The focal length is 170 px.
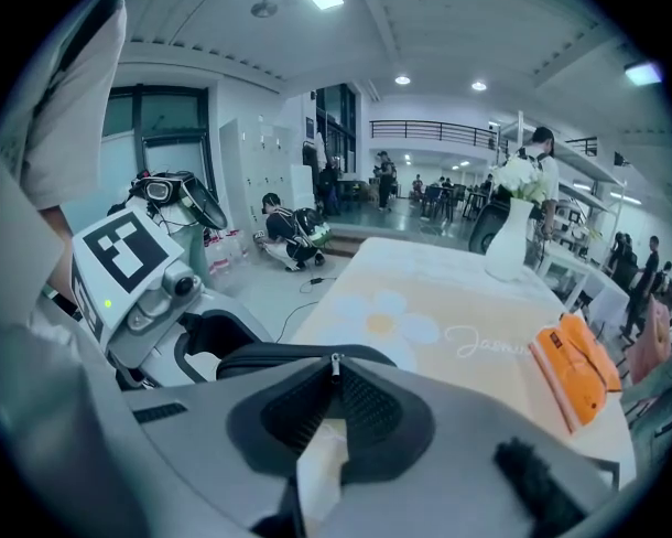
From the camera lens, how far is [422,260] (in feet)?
1.376

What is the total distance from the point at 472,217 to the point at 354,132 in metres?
3.808

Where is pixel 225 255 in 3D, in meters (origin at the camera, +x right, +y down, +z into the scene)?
(-1.306, -0.170, 1.752)

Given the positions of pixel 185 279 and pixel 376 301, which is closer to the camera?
pixel 185 279

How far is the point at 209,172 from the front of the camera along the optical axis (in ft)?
5.638

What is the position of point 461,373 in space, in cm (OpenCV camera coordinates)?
(15.4, 12.7, 15.2)

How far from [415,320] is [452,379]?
10.3 cm

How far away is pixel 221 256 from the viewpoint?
5.665 ft

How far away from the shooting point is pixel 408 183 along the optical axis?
3.878 m

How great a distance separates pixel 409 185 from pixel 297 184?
3.022m

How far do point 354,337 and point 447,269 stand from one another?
318 mm

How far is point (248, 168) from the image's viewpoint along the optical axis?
5.325ft

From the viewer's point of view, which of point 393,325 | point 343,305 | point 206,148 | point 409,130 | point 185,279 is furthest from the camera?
point 409,130

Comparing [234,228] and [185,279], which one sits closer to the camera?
[185,279]

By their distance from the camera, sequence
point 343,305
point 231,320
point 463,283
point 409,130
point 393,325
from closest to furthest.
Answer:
point 231,320
point 393,325
point 343,305
point 463,283
point 409,130

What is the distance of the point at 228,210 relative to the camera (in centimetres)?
188.1

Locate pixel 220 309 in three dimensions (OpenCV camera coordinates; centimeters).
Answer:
(-11.0, 3.7, 13.7)

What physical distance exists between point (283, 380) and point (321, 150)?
3.492m

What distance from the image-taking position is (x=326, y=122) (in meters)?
3.264

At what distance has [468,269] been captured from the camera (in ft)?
1.217

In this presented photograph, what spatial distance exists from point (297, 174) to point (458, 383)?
112.43 inches

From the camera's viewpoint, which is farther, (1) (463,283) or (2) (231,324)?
(1) (463,283)

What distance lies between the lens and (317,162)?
107.95 inches
